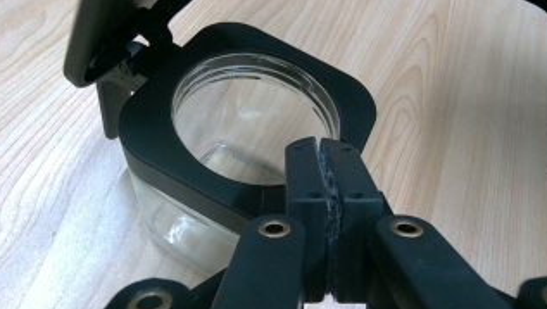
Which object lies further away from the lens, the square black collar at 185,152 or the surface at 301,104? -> The more distant is the surface at 301,104.
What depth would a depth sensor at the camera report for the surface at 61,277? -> I'd estimate 16.4 cm.
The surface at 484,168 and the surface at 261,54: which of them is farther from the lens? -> The surface at 484,168, I'd say.
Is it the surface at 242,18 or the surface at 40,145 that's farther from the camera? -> The surface at 242,18 is the more distant one.
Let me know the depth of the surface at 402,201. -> Roughly 21.8 cm.
